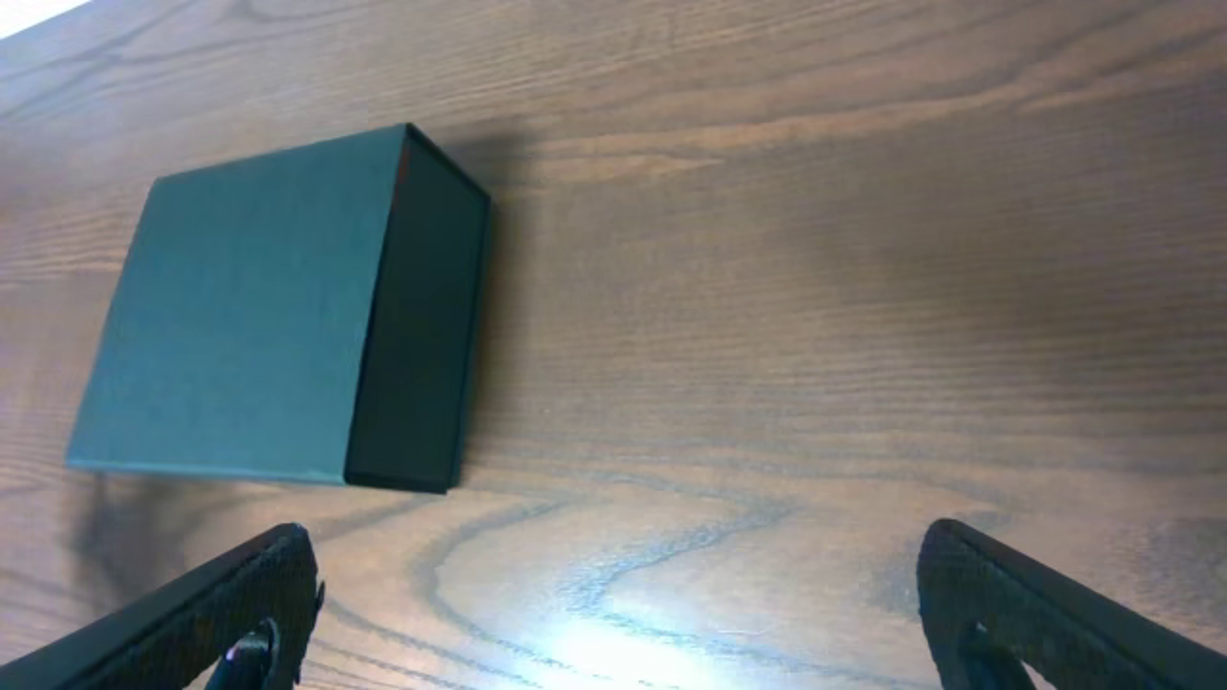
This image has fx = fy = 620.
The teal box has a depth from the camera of 295 millimetres.
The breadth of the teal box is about 212 millimetres.
